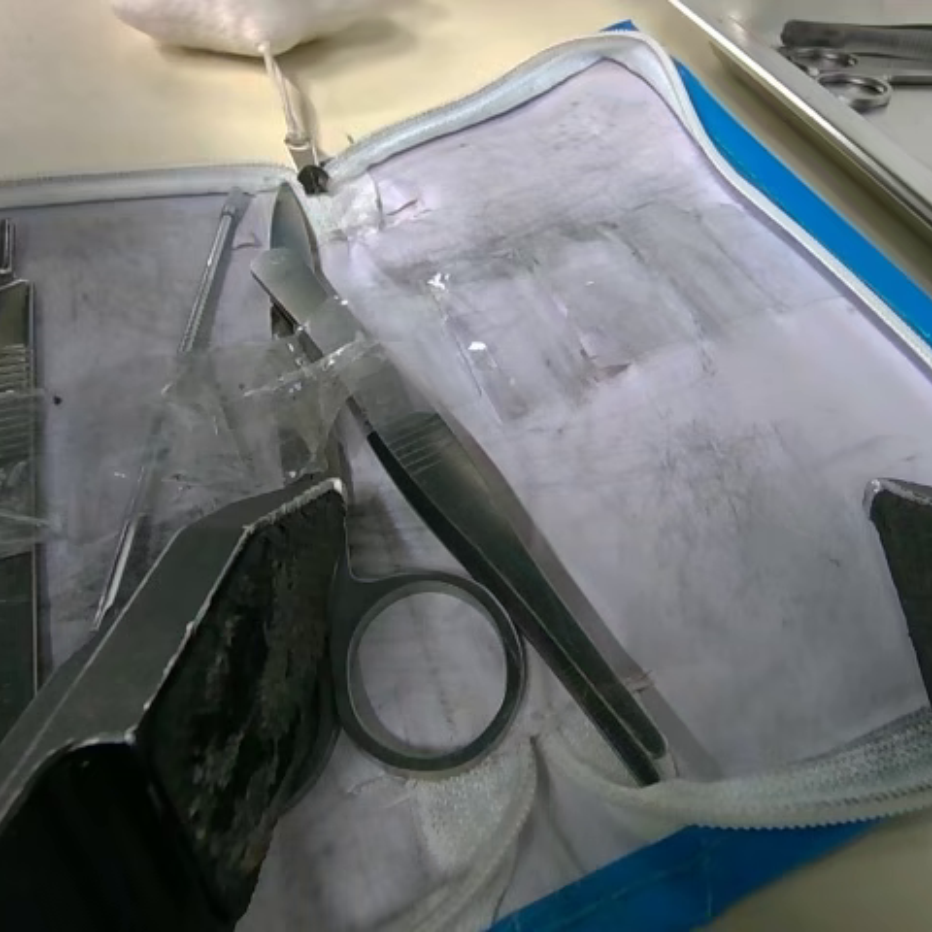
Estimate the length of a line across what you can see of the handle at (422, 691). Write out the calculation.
Physical size ≈ 2.6 cm
Endpoints: (413, 773), (435, 573)
Apparent size = sqrt((435 - 413)^2 + (773 - 573)^2) = 201 px
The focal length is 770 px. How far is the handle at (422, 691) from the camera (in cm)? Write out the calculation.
Depth = focal length * physical size / apparent size = 770 * 2.6 / 201 = 10.0 cm
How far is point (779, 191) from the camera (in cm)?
15.7
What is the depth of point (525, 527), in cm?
10.8
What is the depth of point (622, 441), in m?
0.116
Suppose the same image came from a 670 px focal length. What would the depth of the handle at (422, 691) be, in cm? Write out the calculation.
Depth = focal length * physical size / apparent size = 670 * 2.6 / 201 = 8.7 cm
